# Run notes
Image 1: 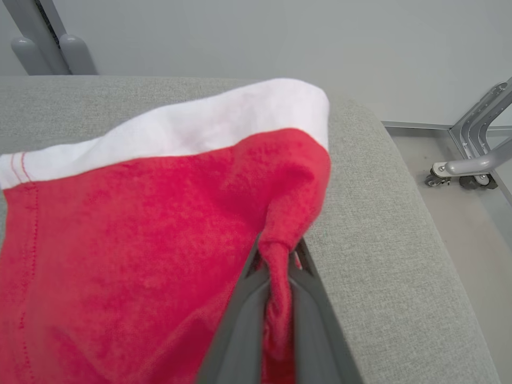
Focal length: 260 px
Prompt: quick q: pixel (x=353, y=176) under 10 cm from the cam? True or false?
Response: False.

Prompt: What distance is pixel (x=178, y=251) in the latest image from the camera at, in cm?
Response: 12.6 cm.

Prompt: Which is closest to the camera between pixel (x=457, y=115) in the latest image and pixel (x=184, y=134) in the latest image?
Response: Pixel (x=184, y=134) in the latest image.

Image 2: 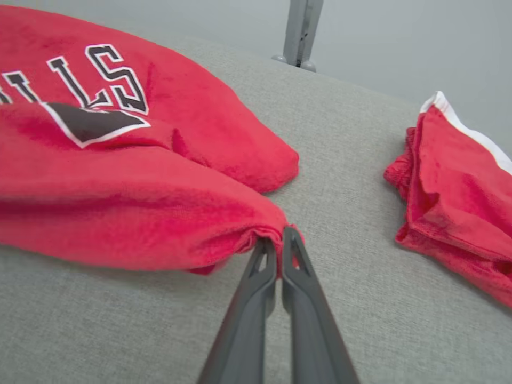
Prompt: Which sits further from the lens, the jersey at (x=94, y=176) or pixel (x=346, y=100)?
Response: Pixel (x=346, y=100).

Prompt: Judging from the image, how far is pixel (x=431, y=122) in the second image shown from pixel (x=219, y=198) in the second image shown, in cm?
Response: 21.2 cm.

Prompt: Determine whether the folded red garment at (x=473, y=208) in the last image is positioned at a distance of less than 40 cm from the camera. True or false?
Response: True.

